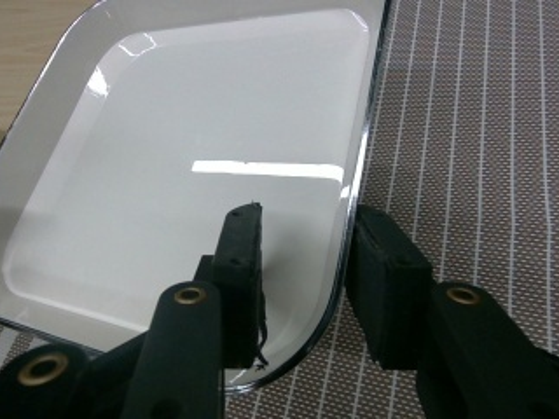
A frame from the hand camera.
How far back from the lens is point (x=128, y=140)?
6.1 in
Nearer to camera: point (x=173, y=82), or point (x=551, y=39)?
point (x=173, y=82)
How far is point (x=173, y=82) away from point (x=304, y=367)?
5.2 in
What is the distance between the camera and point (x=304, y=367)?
6.2 in
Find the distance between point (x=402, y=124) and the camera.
7.8 in
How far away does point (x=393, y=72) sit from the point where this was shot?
8.5 in
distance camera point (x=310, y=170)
4.4 in
